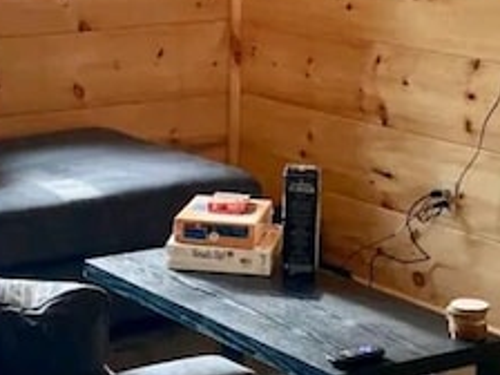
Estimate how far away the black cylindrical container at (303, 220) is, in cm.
344.5
